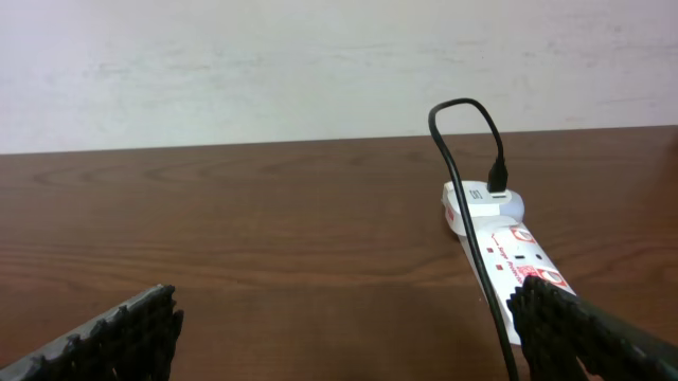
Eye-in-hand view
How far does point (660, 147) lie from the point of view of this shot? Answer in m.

0.513 meters

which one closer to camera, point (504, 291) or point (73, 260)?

point (504, 291)

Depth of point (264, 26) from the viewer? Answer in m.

0.532 meters

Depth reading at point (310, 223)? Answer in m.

0.408 meters

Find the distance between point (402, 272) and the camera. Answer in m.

0.329 meters

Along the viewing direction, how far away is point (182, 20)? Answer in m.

0.529 meters

